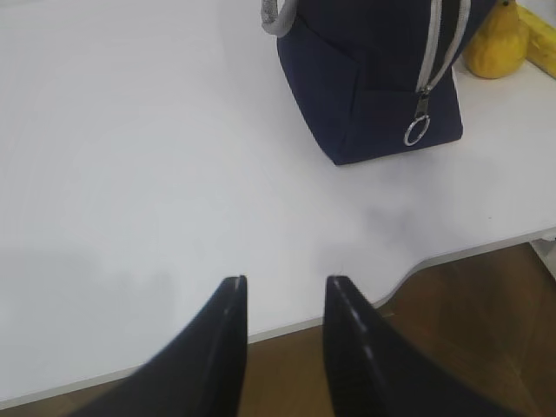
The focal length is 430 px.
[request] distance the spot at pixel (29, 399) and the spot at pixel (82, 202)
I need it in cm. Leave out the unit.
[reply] 17.6
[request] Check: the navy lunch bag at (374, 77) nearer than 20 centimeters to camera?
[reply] No
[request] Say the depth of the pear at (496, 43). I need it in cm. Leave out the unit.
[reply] 44.5
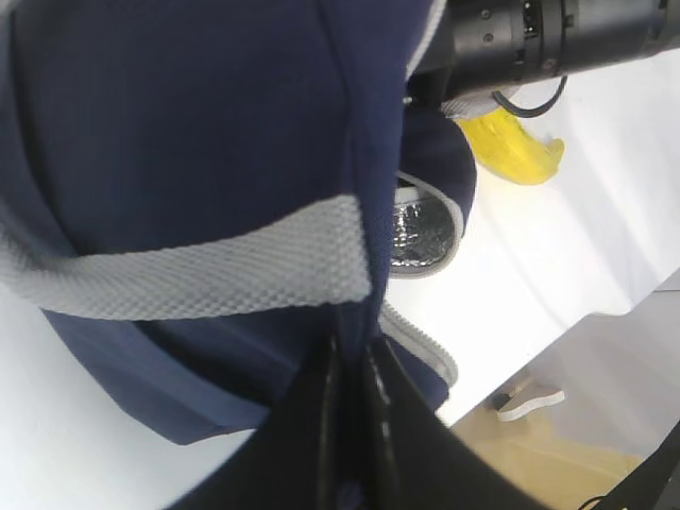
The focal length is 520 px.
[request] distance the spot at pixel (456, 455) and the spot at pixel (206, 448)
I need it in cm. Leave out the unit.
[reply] 23.7
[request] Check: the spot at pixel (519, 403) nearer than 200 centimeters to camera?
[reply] Yes
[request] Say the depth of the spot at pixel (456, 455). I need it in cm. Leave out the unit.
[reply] 7.3
